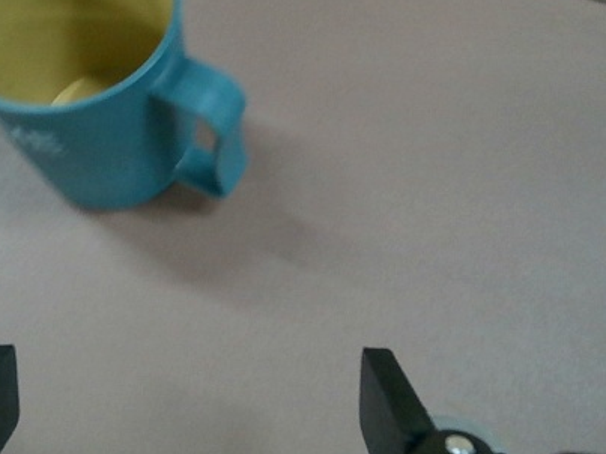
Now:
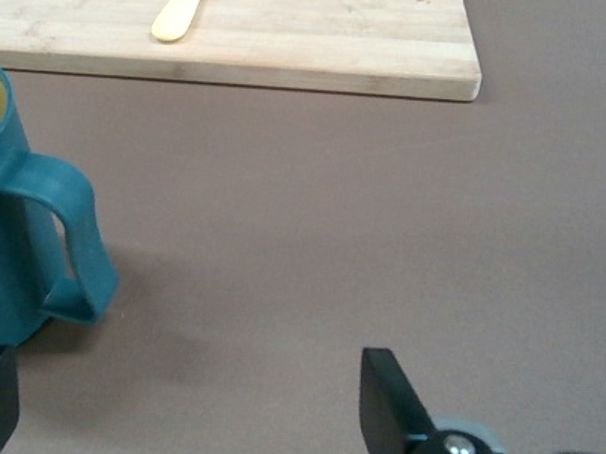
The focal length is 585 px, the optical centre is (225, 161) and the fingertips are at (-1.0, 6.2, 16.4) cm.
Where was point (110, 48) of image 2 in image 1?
out of view
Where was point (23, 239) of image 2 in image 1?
[170, 127]
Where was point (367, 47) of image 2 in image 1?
out of view
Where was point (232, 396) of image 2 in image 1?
[332, 281]
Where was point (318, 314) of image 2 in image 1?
[424, 222]
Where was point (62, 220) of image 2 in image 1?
[213, 128]
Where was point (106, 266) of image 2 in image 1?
[239, 156]
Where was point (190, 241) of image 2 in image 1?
[315, 123]
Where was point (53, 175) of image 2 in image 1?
[211, 87]
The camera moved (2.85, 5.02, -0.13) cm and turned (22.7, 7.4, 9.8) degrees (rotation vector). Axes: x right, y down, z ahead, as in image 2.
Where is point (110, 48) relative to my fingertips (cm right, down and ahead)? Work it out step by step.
In image 1: out of view, so can't triangulate
Depth by eye ≈ 36.2 cm
Right of the camera = (x − centre x) × depth ÷ focal length = (110 − 225) × 36.2 ÷ 585 = -7.1 cm
Down from the camera = (y − centre y) × depth ÷ focal length = (48 − 161) × 36.2 ÷ 585 = -7.0 cm
Offset = (right, down, depth) − fingertips = (-7.1, -7.0, 36.2) − (-1.0, 6.2, 16.4) = (-6.1, -13.2, 19.8) cm
Between the fingers? no
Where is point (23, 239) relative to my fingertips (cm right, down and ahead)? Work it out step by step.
In image 1: (170, 127)
Lens distortion: small
With the camera's turn undone = (170, 127) rotated by (-22.7, -7.4, -9.8) degrees = (102, 386)
Disparity in y = 386 − 239 = 147 px
Pixels from centre = 386 − 161 = 225 px
Depth = (focal length × move down − pixels from centre × move ahead) ÷ disparity = (585 × 5.02 − 225 × (-0.13)) ÷ 147 = (2936.7 − (-29.25)) ÷ 147 = 2965.95 ÷ 147 = 20.2 cm
Right of the camera = (x − centre x) × depth ÷ focal length = (23 − 225) × 20.2 ÷ 585 = -7.0 cm
Down from the camera = (y − centre y) × depth ÷ focal length = (239 − 161) × 20.2 ÷ 585 = 2.7 cm
Offset = (right, down, depth) − fingertips = (-7.0, 2.7, 20.2) − (-1.0, 6.2, 16.4) = (-6.0, -3.5, 3.8) cm
Between the fingers? no
